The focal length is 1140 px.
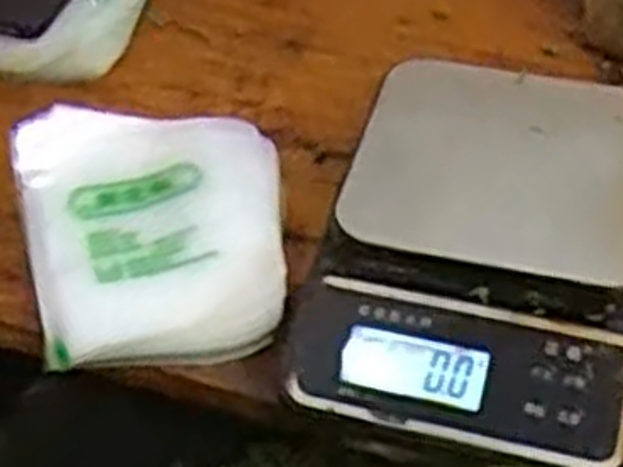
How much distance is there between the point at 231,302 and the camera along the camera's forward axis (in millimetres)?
524

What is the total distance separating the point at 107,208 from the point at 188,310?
86mm

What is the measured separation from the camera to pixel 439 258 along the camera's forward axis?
1.685ft

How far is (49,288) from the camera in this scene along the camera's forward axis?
0.538 metres

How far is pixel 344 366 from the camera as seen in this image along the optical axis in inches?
19.54

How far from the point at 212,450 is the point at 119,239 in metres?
0.240

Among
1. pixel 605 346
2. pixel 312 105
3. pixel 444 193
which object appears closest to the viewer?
pixel 605 346

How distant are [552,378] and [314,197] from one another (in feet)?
0.587

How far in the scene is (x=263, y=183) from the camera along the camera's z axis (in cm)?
57.9

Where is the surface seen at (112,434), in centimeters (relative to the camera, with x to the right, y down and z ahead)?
(-12.2, 12.2, 71.3)

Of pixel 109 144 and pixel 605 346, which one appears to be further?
pixel 109 144

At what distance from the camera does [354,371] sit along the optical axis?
0.496 metres

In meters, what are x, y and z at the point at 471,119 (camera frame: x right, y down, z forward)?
(0.082, -0.059, 0.579)

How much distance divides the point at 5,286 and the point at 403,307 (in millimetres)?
197

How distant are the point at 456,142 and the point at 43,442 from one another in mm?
313

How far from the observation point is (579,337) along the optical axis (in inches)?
19.43

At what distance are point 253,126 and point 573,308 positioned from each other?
0.722 ft

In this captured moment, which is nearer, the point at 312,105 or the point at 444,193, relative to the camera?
the point at 444,193

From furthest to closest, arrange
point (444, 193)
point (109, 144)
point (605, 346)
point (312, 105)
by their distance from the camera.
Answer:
point (312, 105)
point (109, 144)
point (444, 193)
point (605, 346)

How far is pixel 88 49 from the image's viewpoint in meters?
0.685

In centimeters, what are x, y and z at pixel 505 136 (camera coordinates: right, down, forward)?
(9.7, -4.9, 56.8)

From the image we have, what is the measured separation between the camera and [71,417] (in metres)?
0.694

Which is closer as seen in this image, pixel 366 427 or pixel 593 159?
pixel 366 427
